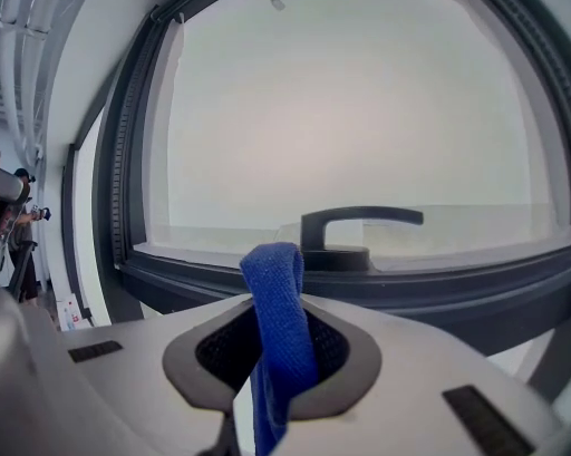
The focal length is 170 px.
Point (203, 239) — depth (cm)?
27.4 cm.
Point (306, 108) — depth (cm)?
19.2 cm.
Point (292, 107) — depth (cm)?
19.8 cm.
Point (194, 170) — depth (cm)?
26.7 cm.
